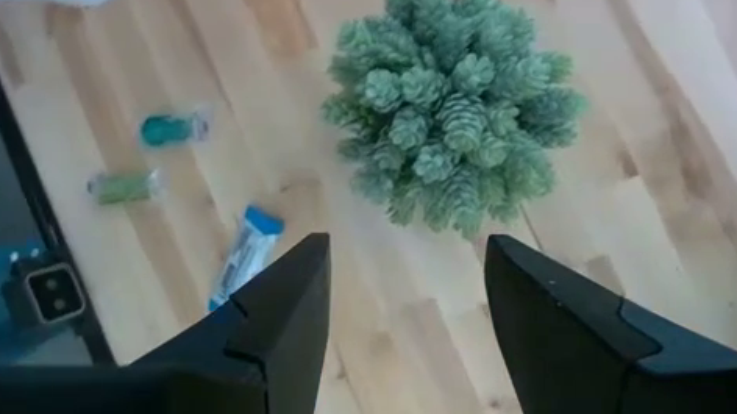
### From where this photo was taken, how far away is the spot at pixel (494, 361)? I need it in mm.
391

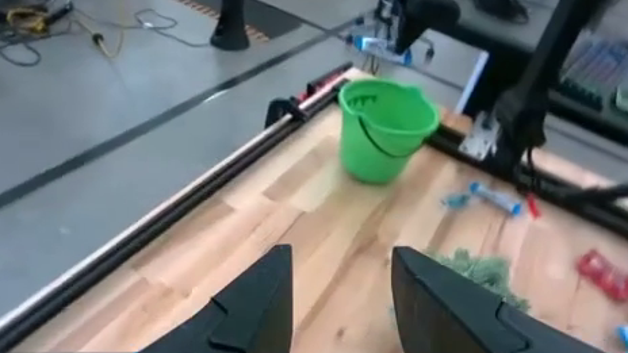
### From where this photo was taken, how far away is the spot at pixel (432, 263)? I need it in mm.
95

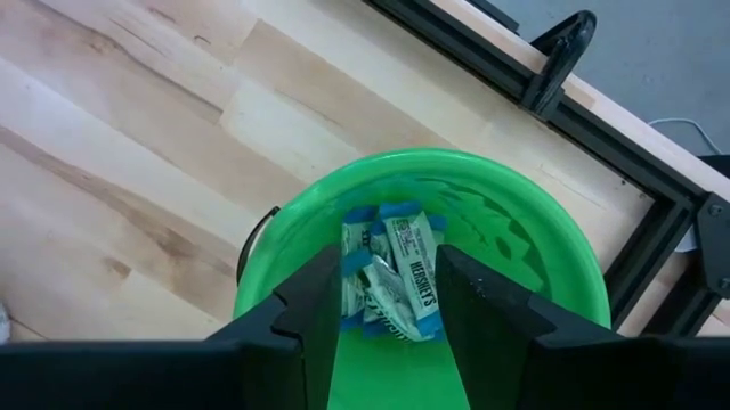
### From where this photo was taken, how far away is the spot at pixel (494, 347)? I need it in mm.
70

